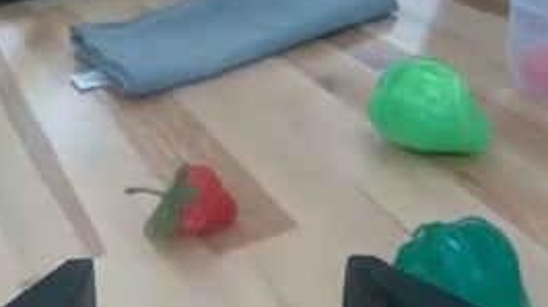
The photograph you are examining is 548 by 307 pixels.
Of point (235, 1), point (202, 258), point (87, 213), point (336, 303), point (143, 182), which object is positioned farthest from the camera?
point (235, 1)

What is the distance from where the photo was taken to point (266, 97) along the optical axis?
44.1 cm

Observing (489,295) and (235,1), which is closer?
(489,295)

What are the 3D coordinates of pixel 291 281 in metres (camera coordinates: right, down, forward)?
(0.007, 0.056, 0.300)

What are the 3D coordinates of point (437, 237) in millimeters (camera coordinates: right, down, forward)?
(59, 31, 260)

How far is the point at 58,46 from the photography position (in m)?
0.515

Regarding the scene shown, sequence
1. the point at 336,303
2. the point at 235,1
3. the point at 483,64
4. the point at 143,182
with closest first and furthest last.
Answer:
the point at 336,303 → the point at 143,182 → the point at 483,64 → the point at 235,1

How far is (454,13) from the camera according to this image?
1.826 ft

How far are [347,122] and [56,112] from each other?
0.185 meters

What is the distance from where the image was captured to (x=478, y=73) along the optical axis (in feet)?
1.542

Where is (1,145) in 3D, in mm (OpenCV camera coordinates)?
(-167, -5, 390)

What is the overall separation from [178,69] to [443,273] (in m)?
0.255

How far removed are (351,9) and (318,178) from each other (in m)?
0.206

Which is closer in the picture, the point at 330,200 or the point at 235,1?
the point at 330,200

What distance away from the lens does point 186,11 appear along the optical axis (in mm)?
523

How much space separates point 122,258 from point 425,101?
0.574ft

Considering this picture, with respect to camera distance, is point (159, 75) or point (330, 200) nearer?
point (330, 200)

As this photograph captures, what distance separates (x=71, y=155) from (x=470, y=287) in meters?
0.235

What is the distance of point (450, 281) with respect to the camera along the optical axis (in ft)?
0.817

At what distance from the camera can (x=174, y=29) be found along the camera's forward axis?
0.503m

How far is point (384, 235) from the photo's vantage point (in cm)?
32.7

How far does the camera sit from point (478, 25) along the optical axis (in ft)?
1.760

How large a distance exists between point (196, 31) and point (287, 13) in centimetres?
7.1
